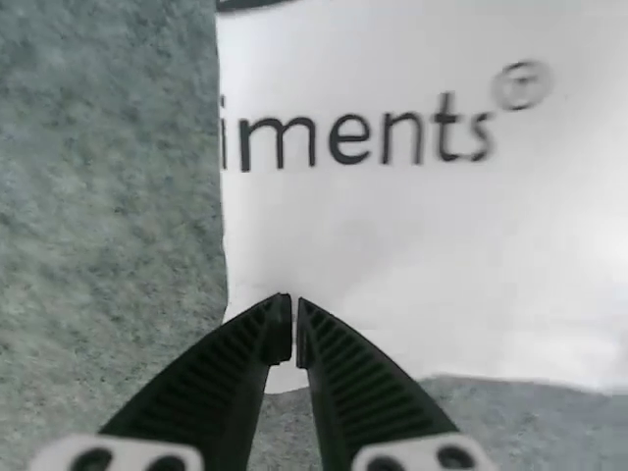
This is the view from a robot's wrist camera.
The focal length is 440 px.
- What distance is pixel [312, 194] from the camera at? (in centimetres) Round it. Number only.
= 14
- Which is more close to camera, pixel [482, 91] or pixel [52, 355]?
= pixel [482, 91]
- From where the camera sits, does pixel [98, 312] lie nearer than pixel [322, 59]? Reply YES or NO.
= NO.
